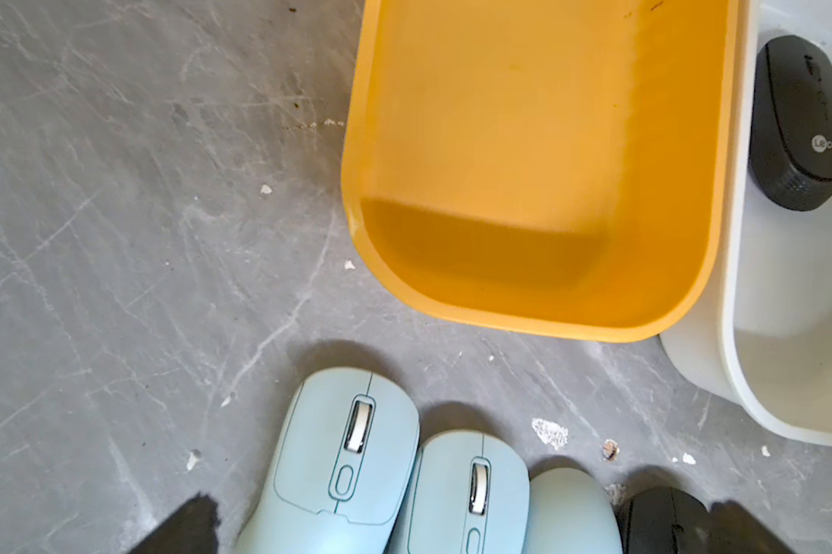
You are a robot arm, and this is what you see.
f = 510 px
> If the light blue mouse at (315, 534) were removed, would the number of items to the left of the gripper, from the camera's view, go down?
Yes
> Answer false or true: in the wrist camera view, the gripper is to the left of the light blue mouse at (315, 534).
False
